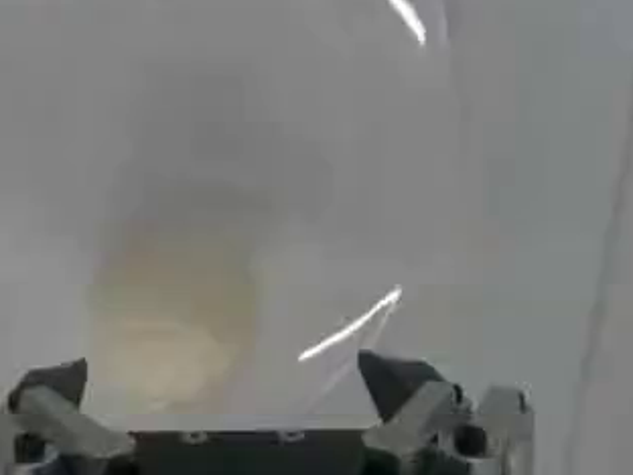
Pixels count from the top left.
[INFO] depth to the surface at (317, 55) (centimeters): 33
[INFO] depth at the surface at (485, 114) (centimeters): 39
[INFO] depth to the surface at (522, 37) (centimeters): 39
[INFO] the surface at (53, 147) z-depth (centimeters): 27
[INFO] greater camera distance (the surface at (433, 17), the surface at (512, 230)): surface at (512, 230)
